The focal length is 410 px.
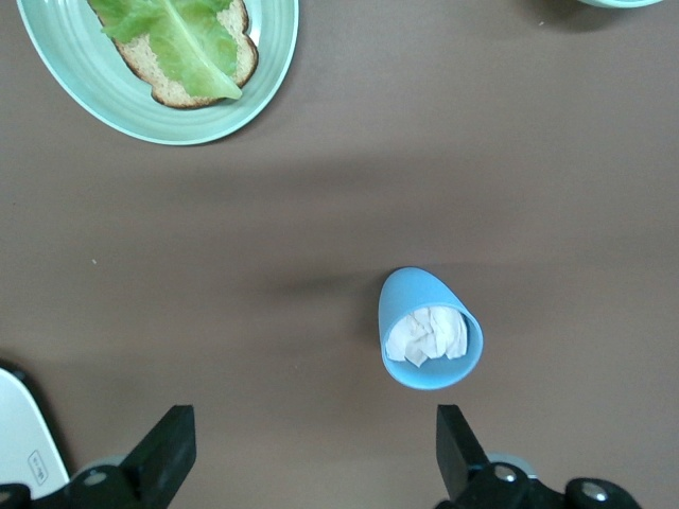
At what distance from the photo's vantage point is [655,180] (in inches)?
15.09

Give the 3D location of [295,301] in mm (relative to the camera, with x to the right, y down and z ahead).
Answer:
(-47, 43, 413)

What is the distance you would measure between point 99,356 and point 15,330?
0.083 m

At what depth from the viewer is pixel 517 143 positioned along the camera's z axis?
1.202 feet

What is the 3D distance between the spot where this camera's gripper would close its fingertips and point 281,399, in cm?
31.0

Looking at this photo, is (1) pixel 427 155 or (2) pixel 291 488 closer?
(1) pixel 427 155

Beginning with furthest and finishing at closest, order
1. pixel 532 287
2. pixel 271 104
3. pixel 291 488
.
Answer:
pixel 291 488 > pixel 532 287 > pixel 271 104

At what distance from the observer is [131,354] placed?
16.81 inches

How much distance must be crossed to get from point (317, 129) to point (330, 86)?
0.037 metres

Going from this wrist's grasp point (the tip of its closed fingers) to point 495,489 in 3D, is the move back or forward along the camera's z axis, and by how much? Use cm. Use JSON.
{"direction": "back", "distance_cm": 6.6}

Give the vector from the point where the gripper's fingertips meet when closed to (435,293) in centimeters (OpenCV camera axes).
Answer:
(8.4, -3.5, 16.2)

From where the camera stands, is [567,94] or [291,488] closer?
[567,94]

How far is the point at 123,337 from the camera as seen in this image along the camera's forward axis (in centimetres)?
41.9

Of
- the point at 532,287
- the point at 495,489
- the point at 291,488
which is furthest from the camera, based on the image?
the point at 291,488

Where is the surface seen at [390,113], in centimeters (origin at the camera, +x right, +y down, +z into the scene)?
(4.1, -12.5, 35.3)

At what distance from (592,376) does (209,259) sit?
0.437 metres

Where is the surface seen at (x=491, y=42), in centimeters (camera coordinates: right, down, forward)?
(12.3, -17.9, 33.7)

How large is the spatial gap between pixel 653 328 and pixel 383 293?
30.6 centimetres

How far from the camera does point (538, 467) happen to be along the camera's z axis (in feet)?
1.665

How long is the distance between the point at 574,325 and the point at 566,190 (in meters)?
0.150

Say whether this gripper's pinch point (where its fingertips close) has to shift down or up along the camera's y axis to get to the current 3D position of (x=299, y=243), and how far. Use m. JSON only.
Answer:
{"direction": "up", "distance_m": 0.077}

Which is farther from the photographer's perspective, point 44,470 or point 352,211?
point 44,470

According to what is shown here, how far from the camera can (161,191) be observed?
0.368 m

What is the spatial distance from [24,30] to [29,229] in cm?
16.7

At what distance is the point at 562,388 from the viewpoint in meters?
0.465

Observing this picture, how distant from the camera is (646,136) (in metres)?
0.369

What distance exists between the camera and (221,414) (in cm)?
45.8
